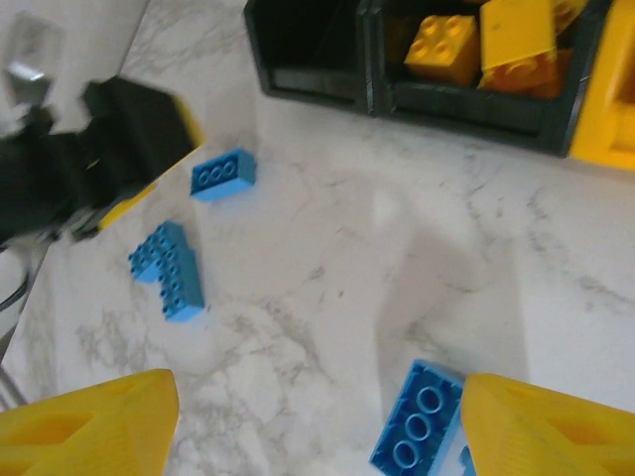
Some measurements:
The answer for where the low blue brick seen at (182, 295) is vertically in the image relative to the yellow brick seen at (519, 30) is down.
The yellow brick seen at (519, 30) sits, compared with the low blue brick seen at (182, 295), to the right in the photo.
Against the low blue brick seen at (182, 295), in depth from the camera, the yellow brick seen at (519, 30) is closer.
